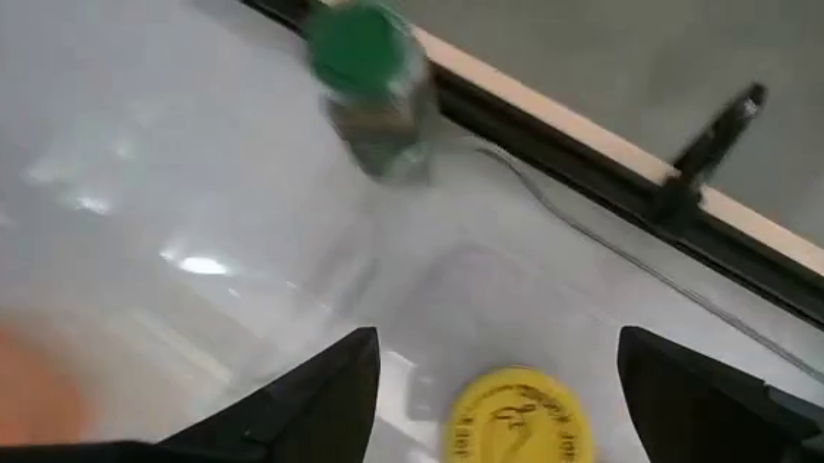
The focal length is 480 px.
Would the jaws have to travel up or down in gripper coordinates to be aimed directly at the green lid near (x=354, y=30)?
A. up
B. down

A

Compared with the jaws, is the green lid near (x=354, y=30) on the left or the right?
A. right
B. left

B

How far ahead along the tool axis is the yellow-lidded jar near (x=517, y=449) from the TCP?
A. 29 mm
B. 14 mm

A

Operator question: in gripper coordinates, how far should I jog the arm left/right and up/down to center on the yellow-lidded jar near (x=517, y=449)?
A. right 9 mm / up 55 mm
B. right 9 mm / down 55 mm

B

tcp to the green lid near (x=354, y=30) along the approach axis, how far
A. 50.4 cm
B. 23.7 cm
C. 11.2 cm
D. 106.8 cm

C

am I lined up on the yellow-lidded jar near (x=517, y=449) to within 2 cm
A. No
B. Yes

A

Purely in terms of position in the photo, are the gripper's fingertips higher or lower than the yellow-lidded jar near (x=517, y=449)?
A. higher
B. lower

A

